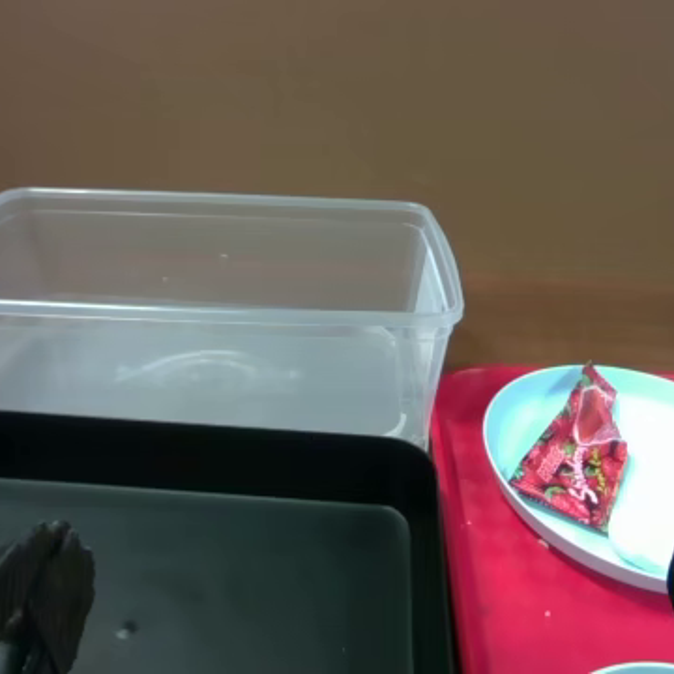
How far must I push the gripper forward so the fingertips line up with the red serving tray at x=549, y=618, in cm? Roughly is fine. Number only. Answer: 12
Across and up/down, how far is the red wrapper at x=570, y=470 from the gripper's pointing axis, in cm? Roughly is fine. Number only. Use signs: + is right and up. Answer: 11, -15
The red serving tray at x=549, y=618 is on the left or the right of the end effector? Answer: right
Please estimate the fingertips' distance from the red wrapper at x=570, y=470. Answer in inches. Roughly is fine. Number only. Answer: 11
